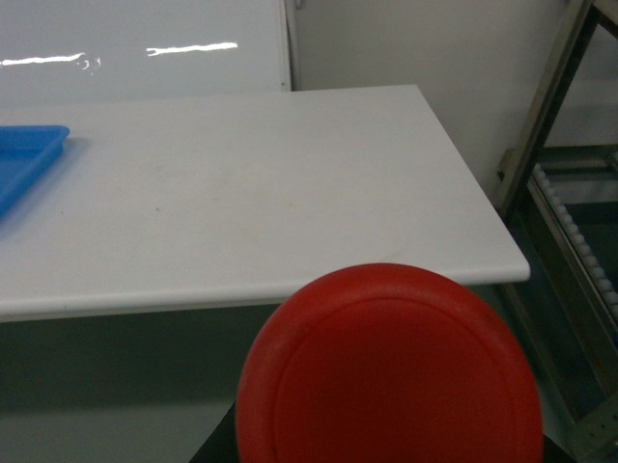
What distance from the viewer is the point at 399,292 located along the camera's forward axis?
75mm

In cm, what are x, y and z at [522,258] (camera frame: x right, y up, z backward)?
(22.5, -1.7, -43.1)

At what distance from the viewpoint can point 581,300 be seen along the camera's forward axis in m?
0.937

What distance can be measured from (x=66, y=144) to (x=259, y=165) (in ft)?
1.095

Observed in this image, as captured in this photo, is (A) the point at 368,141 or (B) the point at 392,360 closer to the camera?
(B) the point at 392,360

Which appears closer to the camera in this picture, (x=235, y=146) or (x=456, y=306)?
(x=456, y=306)

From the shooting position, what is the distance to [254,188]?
0.529m

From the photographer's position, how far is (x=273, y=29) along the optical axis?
0.723 metres

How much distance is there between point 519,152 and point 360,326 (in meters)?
1.161

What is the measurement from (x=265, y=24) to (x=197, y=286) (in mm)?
549

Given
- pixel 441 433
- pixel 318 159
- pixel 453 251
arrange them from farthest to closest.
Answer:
pixel 318 159 > pixel 453 251 > pixel 441 433

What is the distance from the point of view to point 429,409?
0.070 m

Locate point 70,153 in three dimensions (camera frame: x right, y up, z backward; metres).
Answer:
(-0.385, 0.140, -0.610)

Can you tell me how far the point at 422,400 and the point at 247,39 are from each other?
0.790 metres

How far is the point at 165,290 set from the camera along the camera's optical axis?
405 millimetres

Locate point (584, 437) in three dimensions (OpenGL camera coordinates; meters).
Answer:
(0.589, -0.430, -0.869)

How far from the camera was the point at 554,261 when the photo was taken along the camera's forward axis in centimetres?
102.7

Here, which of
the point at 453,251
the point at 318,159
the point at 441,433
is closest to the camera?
the point at 441,433

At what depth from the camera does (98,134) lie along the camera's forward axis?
65.5 cm

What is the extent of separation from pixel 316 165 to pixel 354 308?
507mm

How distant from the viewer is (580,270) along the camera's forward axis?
3.184 ft
